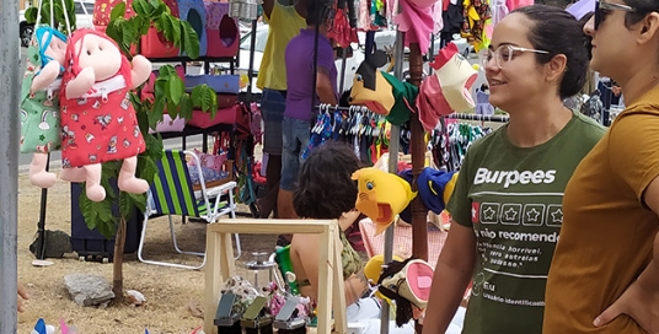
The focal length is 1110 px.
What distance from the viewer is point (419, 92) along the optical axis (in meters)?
3.50

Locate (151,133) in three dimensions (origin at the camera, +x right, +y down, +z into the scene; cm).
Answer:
(-99, -19, 615)

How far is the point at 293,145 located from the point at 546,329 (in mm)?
4507

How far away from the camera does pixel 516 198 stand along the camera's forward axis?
2.42m

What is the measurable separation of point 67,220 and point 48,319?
8.60ft

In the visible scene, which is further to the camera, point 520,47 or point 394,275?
point 394,275

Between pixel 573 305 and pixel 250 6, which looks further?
pixel 250 6

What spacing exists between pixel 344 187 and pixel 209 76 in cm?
487

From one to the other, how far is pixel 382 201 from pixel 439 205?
0.16 meters

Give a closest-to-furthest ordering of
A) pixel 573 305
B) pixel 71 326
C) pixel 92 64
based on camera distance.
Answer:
pixel 573 305 < pixel 92 64 < pixel 71 326

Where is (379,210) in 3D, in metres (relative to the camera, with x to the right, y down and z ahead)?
(0.14, 0.13, 3.22)

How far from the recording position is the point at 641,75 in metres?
1.96

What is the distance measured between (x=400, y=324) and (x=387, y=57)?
5.51ft

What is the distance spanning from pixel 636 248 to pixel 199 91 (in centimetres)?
511

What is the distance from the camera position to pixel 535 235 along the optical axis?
7.81 ft

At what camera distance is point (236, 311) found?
2904 millimetres

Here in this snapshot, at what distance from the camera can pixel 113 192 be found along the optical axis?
6.18 meters

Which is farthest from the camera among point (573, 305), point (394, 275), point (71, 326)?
point (71, 326)

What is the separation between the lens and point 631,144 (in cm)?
179

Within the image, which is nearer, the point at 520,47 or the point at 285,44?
the point at 520,47

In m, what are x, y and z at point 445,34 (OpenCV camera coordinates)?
(0.74, -0.84, 7.25)

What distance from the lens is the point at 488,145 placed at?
260cm

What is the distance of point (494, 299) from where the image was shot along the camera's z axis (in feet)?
8.05
